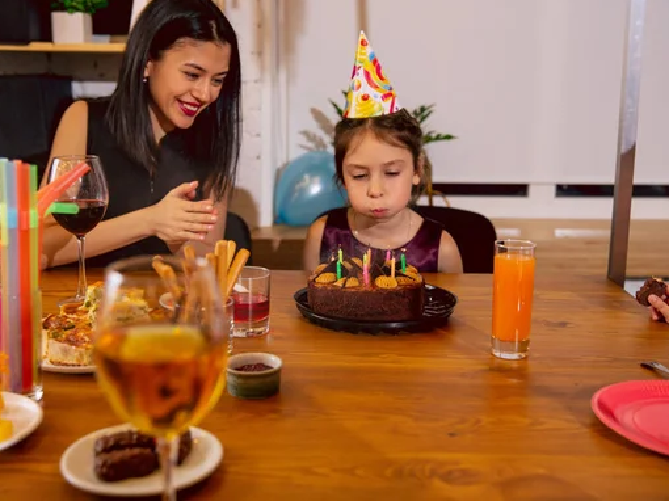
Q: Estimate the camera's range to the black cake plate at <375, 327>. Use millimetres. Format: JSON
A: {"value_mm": 1665}
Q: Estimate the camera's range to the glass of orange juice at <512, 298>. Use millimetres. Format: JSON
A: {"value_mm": 1588}
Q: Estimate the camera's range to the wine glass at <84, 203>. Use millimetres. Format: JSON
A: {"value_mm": 1773}
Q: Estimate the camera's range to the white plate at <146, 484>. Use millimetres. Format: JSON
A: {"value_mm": 1219}
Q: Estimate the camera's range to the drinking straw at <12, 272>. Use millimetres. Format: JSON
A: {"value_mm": 1379}
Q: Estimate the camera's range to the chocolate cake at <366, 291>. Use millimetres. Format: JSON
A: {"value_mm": 1702}
